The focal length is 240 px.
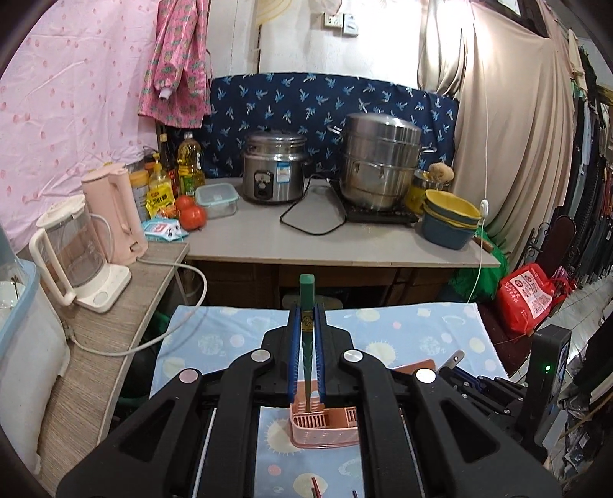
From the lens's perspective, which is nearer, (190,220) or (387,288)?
(190,220)

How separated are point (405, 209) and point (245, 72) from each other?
965 mm

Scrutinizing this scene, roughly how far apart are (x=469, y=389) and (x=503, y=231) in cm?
132.4

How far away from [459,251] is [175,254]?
902 mm

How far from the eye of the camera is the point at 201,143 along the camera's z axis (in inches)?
39.11

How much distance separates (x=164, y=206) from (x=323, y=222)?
555mm

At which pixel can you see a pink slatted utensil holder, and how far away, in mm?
(326, 429), 187 mm

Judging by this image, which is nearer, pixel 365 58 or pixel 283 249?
pixel 283 249

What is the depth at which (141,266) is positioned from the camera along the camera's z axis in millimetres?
485

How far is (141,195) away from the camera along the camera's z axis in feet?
2.16

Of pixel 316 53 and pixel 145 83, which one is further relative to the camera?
pixel 316 53

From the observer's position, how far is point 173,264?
503 mm

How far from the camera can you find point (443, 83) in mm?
797

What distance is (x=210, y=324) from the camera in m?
0.45

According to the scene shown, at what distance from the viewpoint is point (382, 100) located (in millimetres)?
882

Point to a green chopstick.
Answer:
[307, 303]

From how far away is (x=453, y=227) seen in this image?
65.9 cm

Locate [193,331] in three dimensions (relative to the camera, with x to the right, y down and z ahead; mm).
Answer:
(-236, 173, 428)

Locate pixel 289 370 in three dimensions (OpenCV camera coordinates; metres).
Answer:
(-0.006, 0.042, 0.073)
